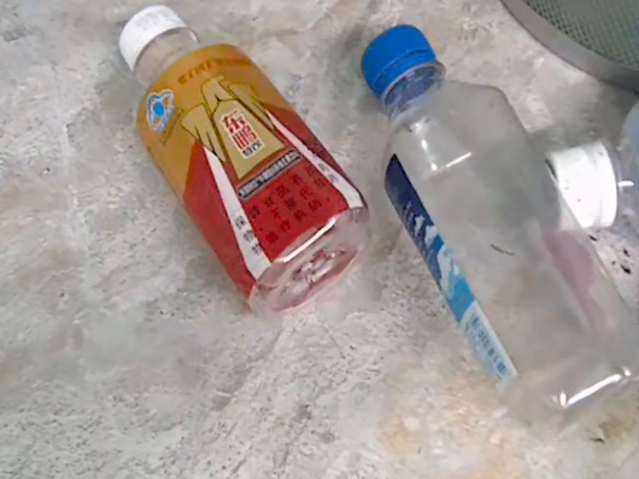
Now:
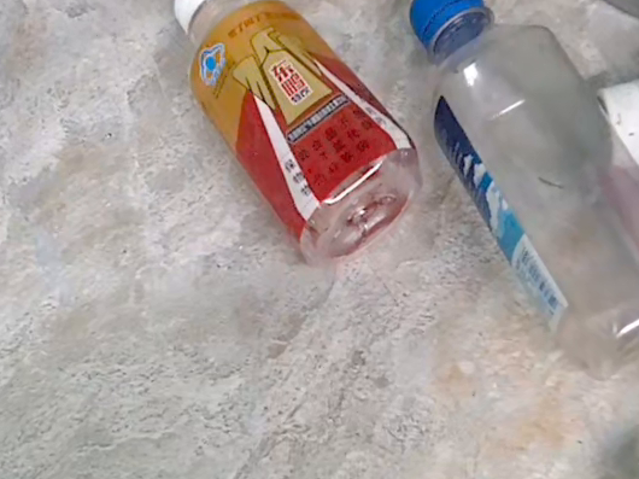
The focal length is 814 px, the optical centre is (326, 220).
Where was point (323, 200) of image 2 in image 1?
[274, 260]
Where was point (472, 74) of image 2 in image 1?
[422, 129]
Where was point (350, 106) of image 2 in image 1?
[302, 163]
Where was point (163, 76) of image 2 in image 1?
[105, 110]
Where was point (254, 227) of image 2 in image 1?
[199, 273]
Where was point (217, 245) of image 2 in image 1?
[160, 291]
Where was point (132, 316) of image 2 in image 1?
[69, 364]
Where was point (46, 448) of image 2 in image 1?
out of view
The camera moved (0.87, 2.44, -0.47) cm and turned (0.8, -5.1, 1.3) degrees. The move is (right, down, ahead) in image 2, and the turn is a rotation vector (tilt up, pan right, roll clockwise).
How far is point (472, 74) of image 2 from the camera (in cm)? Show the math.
In image 1: (422, 129)
Lens distortion: small, but non-square pixels can throw off triangulation
Depth by eye: about 31.0 cm
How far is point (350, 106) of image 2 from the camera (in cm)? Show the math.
In image 1: (302, 163)
Lens distortion: small, but non-square pixels can throw off triangulation
Depth by eye: about 30.8 cm
